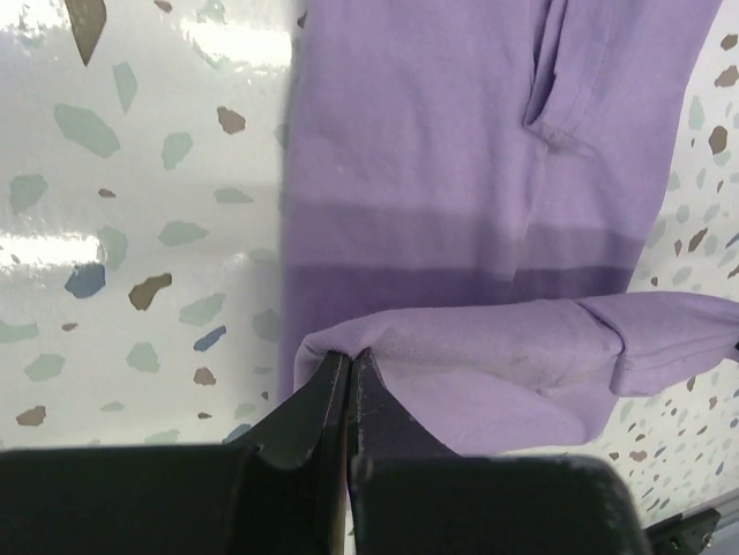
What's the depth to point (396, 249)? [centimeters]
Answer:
It's 21.2cm away.
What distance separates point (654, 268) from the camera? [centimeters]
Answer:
Point (654, 268) sits about 31.4cm away.
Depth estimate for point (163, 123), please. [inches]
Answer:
Estimated at 6.3in.
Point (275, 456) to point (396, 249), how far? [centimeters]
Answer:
approx 15.3cm
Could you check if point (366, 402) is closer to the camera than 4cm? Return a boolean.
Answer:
False
